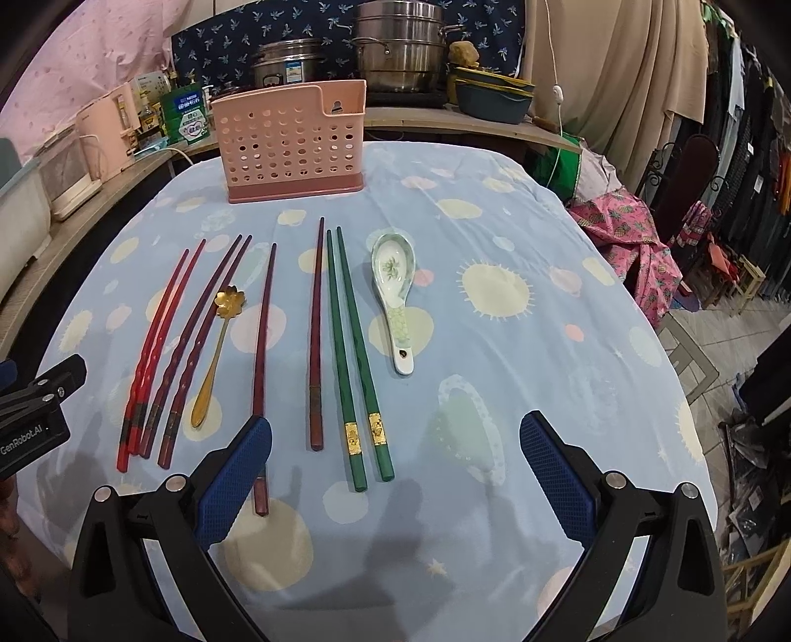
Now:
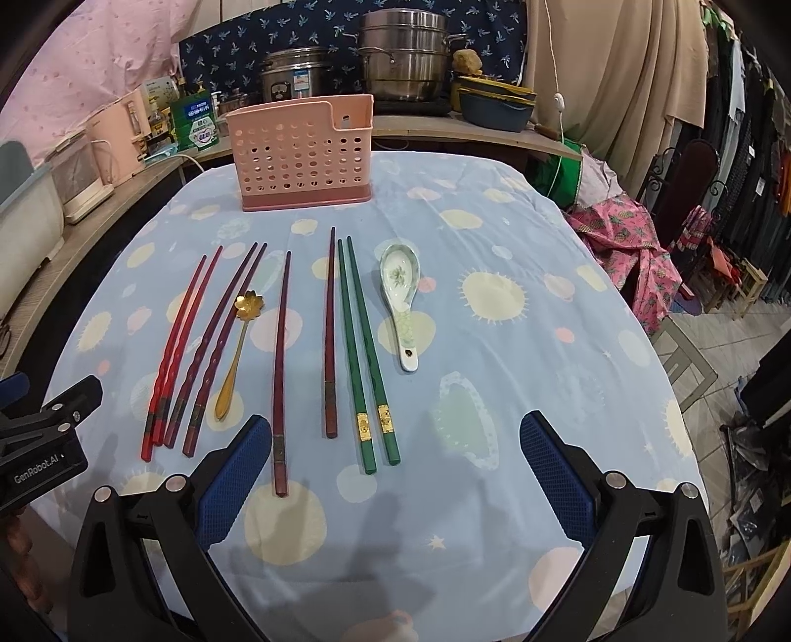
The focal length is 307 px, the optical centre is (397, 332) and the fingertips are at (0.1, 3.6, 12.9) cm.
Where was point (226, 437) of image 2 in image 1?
[216, 442]
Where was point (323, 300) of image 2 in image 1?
[309, 295]
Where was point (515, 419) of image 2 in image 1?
[517, 422]
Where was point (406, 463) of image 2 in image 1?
[401, 480]
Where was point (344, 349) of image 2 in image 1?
[332, 350]
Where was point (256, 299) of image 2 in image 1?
[237, 295]
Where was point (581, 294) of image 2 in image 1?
[589, 288]
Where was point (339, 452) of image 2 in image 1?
[325, 467]
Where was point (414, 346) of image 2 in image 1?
[409, 346]
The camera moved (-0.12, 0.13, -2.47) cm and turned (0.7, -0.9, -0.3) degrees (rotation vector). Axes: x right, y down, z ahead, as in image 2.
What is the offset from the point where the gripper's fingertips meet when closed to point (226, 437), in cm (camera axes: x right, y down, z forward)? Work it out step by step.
In image 1: (216, 442)
Lens distortion: too large to triangulate
Estimated depth ≈ 17.8 cm
Right of the camera ≈ -11.7 cm
Down from the camera ≈ 7.3 cm
From the fingertips = (right, down, depth) - fingertips = (-11.7, 7.3, 17.8) - (0.1, 3.6, 12.9) = (-11.8, 3.7, 4.9) cm
Is that point where the fingertips would close? no
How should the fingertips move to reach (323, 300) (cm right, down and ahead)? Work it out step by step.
In image 1: (309, 295)
Lens distortion: small
With the camera's turn undone = (309, 295) rotated by (-0.7, 0.9, 0.3) degrees = (314, 299)
Shift in x = 314 - 323 = -9 px, too small to triangulate
Estimated depth ≈ 26.2 cm
Right of the camera ≈ -6.5 cm
Down from the camera ≈ -2.8 cm
From the fingertips = (right, down, depth) - fingertips = (-6.5, -2.8, 26.2) - (0.1, 3.6, 12.9) = (-6.6, -6.4, 13.3) cm
Is that point where the fingertips would close? no
